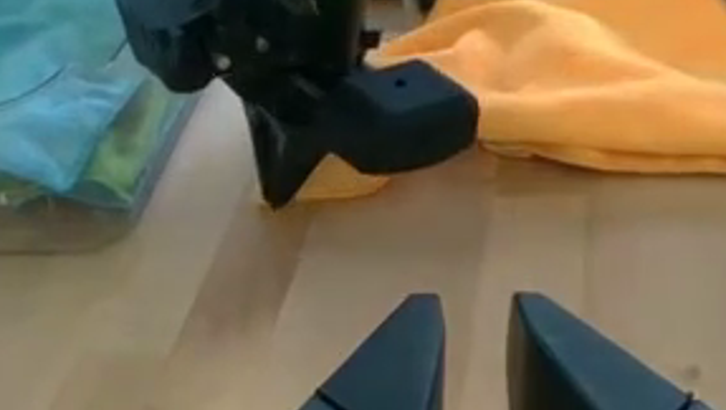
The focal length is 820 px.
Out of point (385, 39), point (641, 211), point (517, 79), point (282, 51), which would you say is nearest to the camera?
point (282, 51)

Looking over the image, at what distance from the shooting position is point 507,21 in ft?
1.57

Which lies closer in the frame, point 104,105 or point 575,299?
point 575,299

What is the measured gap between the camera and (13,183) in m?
0.45

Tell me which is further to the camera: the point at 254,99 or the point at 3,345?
the point at 3,345

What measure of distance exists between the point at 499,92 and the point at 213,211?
0.553 feet

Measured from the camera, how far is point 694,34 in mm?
463

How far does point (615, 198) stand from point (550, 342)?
1.085ft

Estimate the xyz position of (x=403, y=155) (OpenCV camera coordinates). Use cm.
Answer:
(1.7, -2.0, 33.0)

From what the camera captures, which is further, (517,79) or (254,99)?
(517,79)

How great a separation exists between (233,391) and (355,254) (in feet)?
0.29

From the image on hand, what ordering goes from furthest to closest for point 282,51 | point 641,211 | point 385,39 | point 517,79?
point 385,39, point 517,79, point 641,211, point 282,51

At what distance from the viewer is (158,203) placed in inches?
18.43

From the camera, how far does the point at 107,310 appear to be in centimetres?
41.5

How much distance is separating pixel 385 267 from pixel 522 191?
0.270 ft

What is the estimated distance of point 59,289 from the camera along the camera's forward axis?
0.43 m

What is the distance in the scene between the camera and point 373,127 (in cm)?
32.7

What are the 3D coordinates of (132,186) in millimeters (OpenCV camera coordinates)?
(-127, -11, 460)

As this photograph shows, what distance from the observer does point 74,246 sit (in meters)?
0.45

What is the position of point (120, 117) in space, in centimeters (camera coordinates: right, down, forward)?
(-13.7, -5.0, 47.0)

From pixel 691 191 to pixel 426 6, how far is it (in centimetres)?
24.4

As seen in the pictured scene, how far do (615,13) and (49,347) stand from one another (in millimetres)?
360

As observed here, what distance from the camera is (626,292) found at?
35.9 cm
